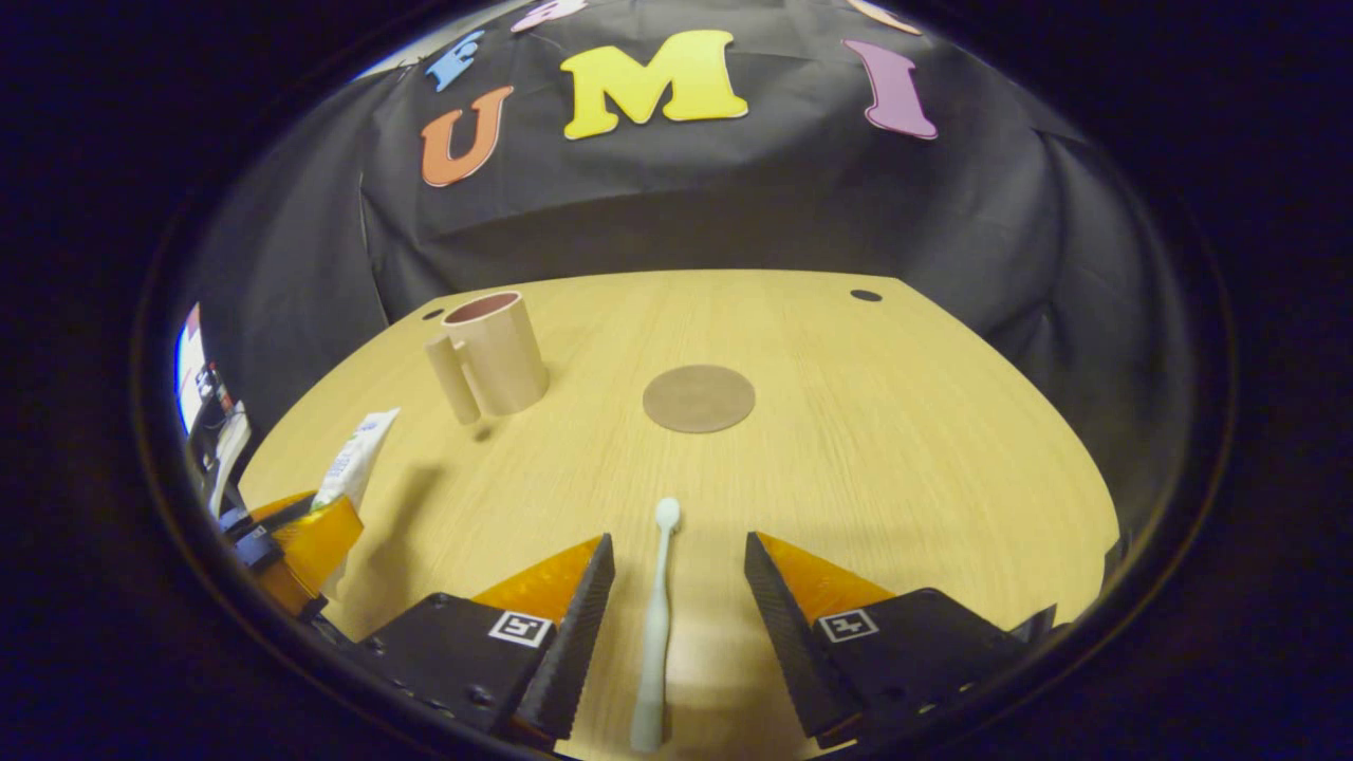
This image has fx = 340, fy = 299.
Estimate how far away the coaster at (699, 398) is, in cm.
28.2
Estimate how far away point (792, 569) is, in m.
0.109
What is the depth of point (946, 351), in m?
0.326
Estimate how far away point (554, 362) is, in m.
0.355
